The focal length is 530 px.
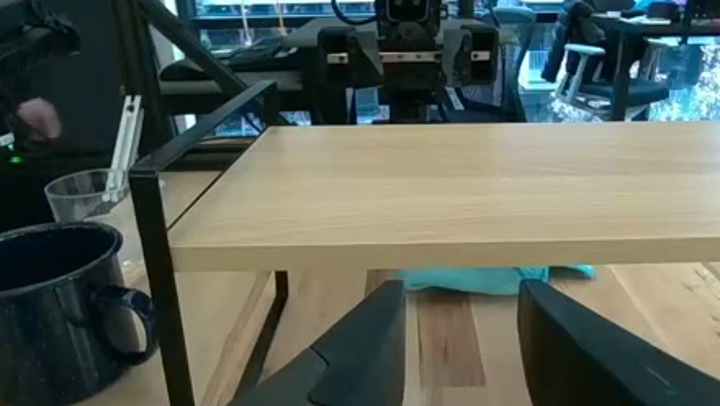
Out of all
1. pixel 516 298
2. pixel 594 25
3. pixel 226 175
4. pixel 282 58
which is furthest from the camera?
pixel 594 25

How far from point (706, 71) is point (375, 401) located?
4014 millimetres

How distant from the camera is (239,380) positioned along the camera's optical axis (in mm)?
359

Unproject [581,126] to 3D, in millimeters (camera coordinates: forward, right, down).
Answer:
(349, 152, -52)

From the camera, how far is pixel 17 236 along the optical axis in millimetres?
393

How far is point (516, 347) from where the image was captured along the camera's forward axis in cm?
37.1

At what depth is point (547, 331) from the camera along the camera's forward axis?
83 millimetres

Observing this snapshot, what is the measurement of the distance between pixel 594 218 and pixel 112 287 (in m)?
0.29

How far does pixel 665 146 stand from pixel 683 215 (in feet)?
0.33

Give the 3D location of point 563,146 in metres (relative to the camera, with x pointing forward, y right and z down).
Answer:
(0.311, 0.124, -0.034)

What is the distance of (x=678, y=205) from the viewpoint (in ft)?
0.75

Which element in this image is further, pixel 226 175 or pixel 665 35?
pixel 665 35

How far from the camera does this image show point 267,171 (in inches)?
11.87

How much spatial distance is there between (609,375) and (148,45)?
0.78 m

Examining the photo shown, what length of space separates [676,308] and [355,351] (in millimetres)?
418

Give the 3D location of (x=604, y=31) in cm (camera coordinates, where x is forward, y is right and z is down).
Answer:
(305.5, 147.2, -102.8)

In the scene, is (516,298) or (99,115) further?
(99,115)

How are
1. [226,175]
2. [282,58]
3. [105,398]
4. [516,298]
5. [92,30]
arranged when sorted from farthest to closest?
[282,58] > [92,30] > [516,298] > [105,398] > [226,175]

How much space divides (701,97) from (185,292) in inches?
152.10

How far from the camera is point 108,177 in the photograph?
2.315 ft

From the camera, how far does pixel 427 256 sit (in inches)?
8.44

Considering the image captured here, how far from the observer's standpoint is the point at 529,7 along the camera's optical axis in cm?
371.7

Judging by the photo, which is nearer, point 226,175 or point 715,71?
point 226,175
